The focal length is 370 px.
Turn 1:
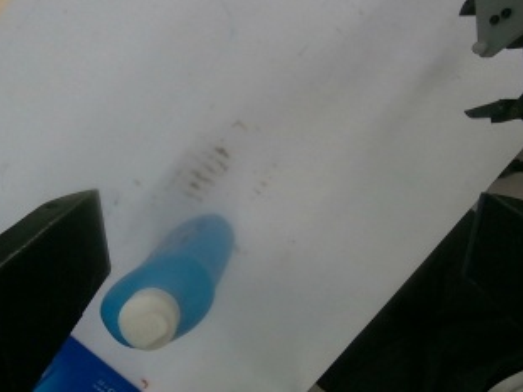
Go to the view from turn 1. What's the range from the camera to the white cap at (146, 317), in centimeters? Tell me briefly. It's about 19.4 cm away.
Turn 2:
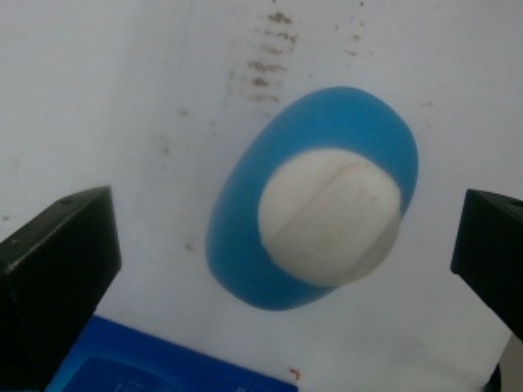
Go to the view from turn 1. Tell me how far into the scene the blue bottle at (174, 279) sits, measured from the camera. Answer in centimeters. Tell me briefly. Roughly 21.9 cm from the viewpoint.
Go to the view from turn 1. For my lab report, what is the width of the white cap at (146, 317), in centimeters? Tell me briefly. Close to 3.3 cm.
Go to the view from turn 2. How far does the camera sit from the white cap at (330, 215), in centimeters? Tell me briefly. Somewhere near 7.6 cm.
